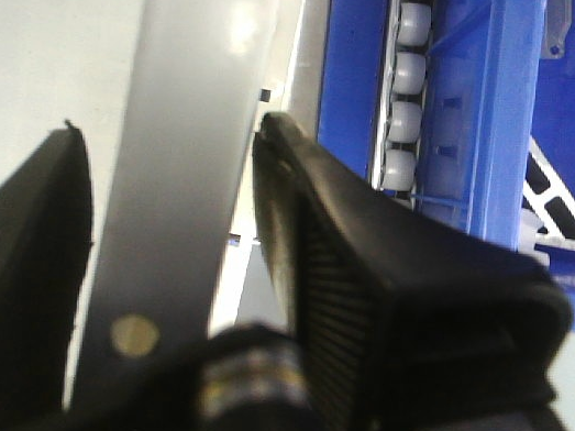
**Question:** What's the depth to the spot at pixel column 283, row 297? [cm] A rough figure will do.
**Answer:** Roughly 11 cm

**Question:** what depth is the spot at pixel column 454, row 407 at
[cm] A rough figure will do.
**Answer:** Roughly 6 cm

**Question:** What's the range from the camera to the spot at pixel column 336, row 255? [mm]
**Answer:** Roughly 73 mm

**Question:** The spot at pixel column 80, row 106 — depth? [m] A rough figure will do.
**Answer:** Roughly 0.27 m

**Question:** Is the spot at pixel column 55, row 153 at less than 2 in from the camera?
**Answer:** No

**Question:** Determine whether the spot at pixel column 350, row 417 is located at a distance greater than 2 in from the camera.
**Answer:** Yes

